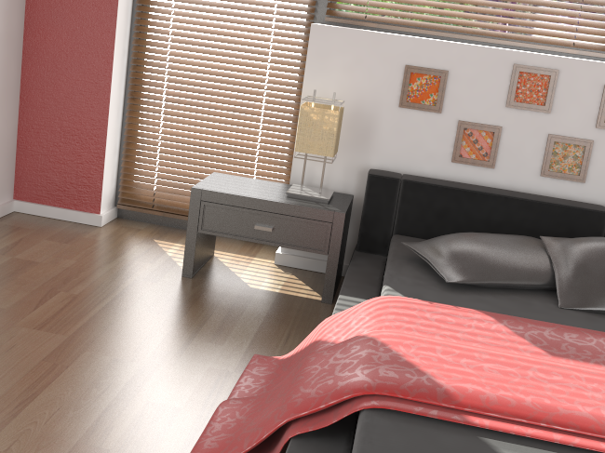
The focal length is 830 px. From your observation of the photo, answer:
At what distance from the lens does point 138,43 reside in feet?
14.1

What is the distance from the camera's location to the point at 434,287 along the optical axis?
3.14 metres

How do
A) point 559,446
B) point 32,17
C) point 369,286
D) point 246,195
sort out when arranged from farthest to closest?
point 32,17
point 246,195
point 369,286
point 559,446

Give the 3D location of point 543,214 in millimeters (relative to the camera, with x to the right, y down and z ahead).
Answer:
(1074, -56, 3729)

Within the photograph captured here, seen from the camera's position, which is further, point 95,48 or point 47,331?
point 95,48

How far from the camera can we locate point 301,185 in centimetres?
384

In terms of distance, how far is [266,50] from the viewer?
4.22 m

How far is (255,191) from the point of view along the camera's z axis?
3779 mm

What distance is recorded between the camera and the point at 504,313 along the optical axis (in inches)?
117

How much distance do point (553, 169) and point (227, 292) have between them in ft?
5.27

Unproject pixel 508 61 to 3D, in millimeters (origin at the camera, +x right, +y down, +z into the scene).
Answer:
(942, -754, 3773)

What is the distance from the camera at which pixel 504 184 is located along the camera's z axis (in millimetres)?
3909

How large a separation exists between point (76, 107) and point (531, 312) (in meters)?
2.52

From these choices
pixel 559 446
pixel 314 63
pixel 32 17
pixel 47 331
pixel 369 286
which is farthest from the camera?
pixel 32 17

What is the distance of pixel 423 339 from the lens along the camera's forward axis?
248 centimetres

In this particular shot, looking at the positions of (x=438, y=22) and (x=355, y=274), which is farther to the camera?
(x=438, y=22)

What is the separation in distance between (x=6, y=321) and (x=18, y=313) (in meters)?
0.08

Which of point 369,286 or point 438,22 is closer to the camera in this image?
point 369,286

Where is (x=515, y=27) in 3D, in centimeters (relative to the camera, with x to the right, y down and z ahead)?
(103, -97, 401)

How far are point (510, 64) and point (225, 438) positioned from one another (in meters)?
2.27

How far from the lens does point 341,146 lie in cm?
398

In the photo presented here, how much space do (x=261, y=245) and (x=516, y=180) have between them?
4.52 feet

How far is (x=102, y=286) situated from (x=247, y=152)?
119 cm
